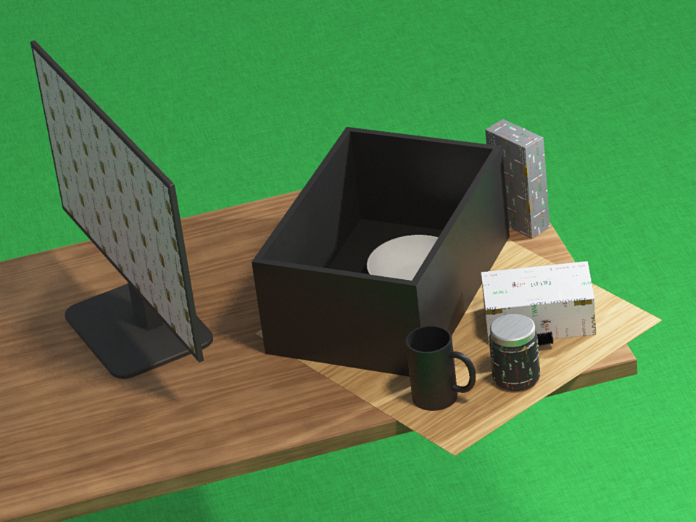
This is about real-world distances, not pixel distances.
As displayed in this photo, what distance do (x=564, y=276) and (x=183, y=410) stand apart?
1.982ft

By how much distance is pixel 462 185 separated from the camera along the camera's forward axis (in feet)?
14.066

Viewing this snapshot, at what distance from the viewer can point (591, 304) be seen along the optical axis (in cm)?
405.7

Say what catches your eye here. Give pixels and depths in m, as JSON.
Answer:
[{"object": "box", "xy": [523, 177], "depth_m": 4.256}, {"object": "jar", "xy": [514, 352], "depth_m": 3.950}]

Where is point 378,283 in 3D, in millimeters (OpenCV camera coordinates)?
(44, 32, 3970)

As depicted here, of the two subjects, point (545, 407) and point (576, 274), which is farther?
point (545, 407)

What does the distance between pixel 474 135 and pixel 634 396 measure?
99.2cm

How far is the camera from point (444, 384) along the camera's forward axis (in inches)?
155.78

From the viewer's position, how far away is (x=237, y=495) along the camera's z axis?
4994 millimetres

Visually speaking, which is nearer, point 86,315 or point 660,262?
point 86,315

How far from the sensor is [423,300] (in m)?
3.985

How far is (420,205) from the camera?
4341mm

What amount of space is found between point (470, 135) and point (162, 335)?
6.091ft

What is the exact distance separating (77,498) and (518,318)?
2.249 ft

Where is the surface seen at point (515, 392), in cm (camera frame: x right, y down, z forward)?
(24.5, 19.2, 399.4)

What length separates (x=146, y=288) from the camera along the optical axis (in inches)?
161.00

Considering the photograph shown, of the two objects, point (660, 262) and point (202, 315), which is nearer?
point (202, 315)

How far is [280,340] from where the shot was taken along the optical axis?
4.107 meters
